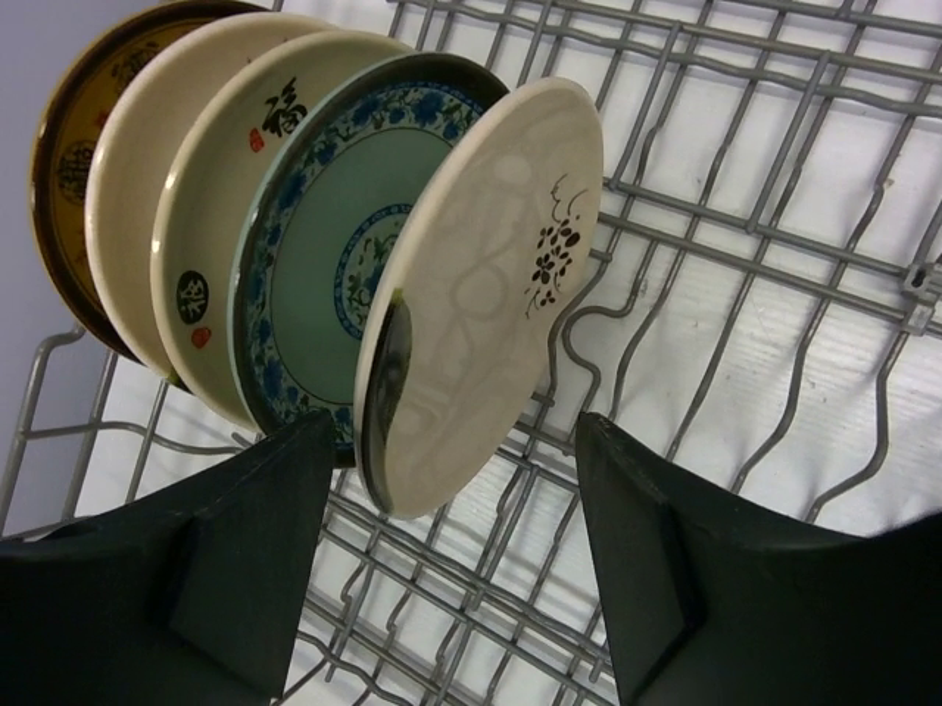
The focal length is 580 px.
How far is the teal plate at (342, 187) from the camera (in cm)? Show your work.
Real size ~ 12.1 cm
Edges: (263, 430), (418, 55)
Size in pixels = sqrt((418 - 263)**2 + (430 - 55)**2) = 406 px
Depth = focal length * real size / size in pixels = 580 * 12.1 / 406 = 17.3 cm
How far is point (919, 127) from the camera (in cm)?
20.9
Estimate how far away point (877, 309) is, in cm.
21.4
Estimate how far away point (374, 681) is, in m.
0.300
